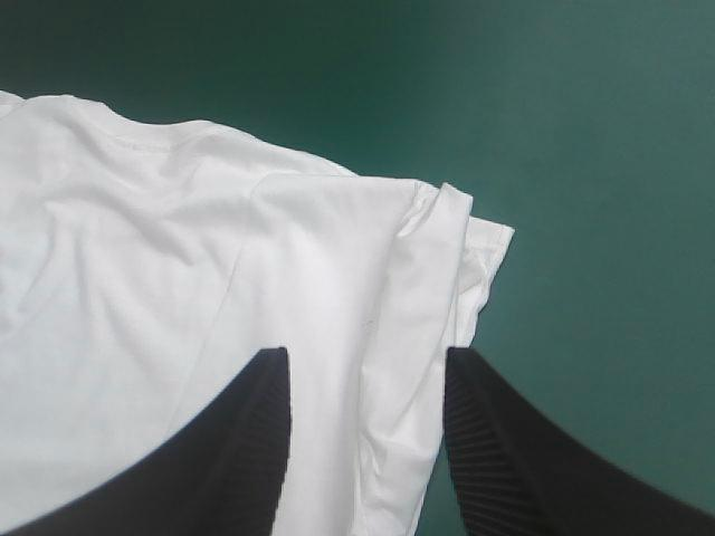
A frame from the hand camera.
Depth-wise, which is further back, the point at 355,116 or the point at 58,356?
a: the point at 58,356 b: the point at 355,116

b: the point at 355,116

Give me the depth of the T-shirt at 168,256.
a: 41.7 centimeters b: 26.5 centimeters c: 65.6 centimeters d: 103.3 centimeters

a: 41.7 centimeters

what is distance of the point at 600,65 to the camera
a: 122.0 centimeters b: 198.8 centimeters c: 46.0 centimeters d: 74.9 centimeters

c: 46.0 centimeters

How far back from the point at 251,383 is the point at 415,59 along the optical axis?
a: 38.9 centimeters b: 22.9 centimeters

a: 38.9 centimeters

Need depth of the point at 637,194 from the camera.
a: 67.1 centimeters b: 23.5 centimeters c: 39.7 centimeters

c: 39.7 centimeters

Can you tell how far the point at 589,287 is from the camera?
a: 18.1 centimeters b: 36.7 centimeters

b: 36.7 centimeters

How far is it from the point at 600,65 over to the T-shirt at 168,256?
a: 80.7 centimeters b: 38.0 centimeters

b: 38.0 centimeters

